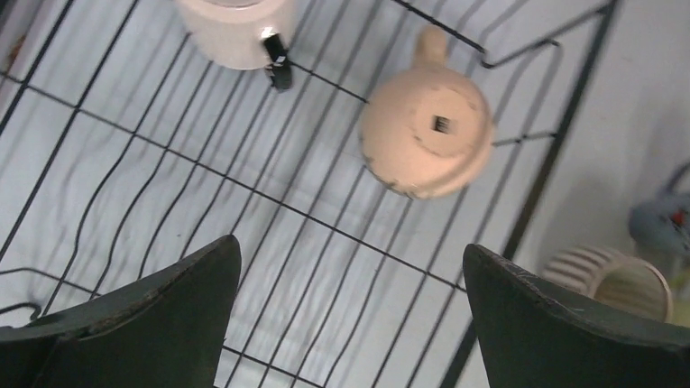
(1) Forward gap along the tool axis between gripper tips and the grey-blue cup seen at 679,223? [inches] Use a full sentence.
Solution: The grey-blue cup seen at 679,223 lies ahead of the gripper tips, along the gripper axis, by 5.2 in.
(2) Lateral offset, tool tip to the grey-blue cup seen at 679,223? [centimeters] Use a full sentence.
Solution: The lateral shift required before the jaws line up with the grey-blue cup seen at 679,223 is 30.2 cm right.
